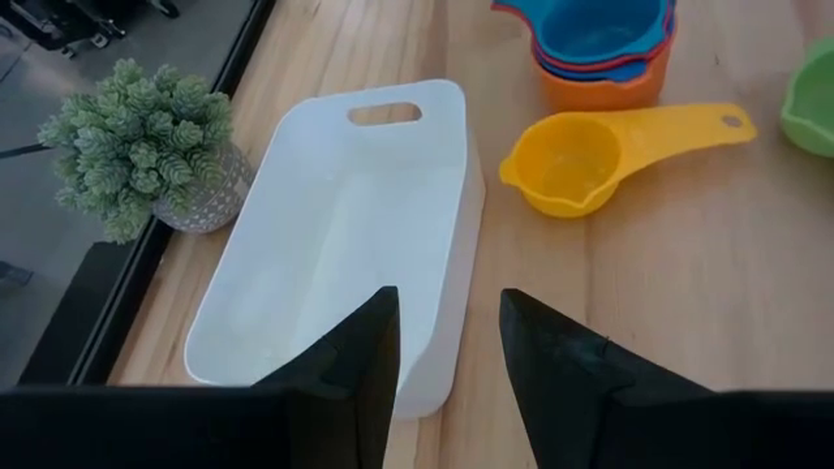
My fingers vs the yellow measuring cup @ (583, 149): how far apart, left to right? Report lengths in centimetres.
right by 9.2
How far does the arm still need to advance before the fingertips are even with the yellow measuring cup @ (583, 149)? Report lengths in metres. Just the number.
0.172
